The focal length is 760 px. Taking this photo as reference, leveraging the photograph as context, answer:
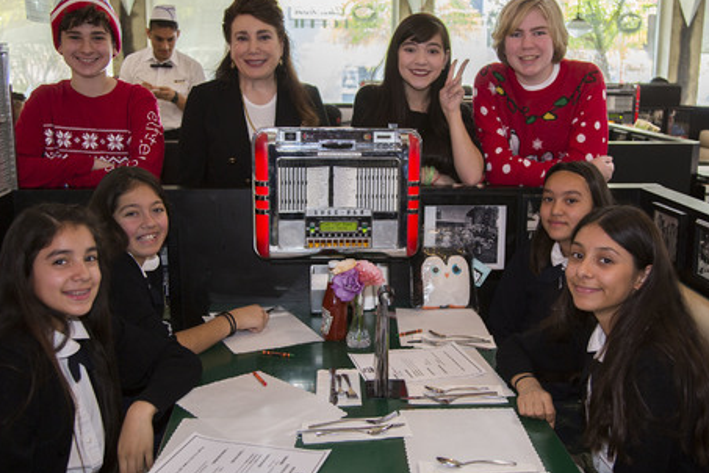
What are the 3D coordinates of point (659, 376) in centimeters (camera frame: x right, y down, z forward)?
(64, 29, 156)

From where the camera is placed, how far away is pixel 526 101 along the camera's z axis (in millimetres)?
2694

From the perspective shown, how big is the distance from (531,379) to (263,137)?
104 cm

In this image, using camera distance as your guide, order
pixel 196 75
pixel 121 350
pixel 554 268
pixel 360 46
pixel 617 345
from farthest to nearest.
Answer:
pixel 360 46 > pixel 196 75 > pixel 554 268 > pixel 121 350 > pixel 617 345

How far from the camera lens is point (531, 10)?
101 inches

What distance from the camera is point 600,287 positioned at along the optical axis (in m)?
1.74

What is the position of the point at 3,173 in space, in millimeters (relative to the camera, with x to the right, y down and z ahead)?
(-1123, -203, 2517)

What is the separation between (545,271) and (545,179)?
29cm

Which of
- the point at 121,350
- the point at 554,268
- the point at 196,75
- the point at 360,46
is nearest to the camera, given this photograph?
the point at 121,350

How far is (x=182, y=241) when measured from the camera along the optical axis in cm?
262

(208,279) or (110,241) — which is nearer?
(110,241)

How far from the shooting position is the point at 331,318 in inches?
88.7

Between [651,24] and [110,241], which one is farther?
[651,24]

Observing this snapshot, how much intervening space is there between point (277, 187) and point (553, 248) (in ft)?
2.87

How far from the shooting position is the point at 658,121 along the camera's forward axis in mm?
7788

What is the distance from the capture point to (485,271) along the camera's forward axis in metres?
2.62

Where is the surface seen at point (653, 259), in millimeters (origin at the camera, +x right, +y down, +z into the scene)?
(677, 51, 1697)

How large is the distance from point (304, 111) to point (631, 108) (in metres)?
5.31

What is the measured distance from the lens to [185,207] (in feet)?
8.53

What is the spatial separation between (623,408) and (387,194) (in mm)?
1029

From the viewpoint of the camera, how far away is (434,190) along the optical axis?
2.63 metres

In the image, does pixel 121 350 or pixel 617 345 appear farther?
pixel 121 350

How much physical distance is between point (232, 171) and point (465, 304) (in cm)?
95
